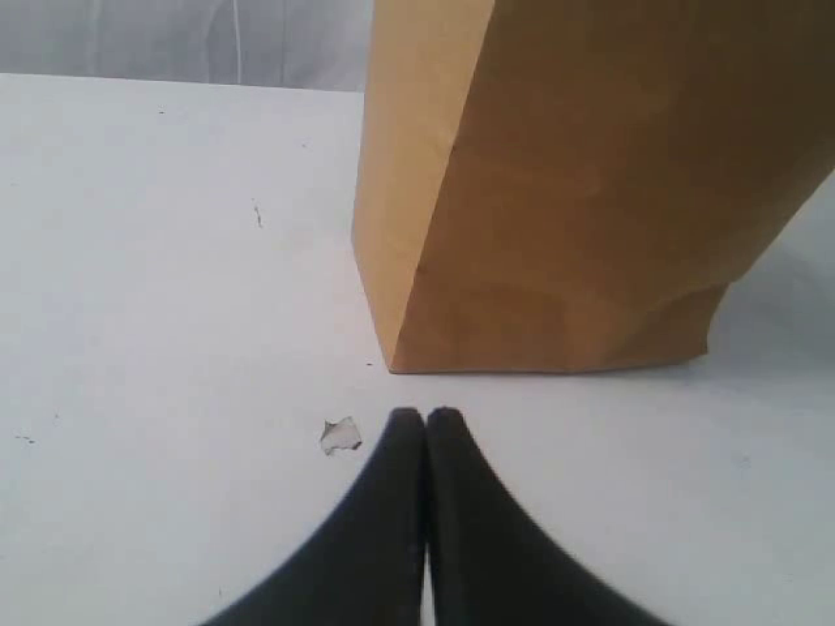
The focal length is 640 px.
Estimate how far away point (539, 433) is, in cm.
33.8
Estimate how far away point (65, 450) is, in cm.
27.7
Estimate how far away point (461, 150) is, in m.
0.26
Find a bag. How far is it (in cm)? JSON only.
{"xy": [589, 196], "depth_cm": 27.7}
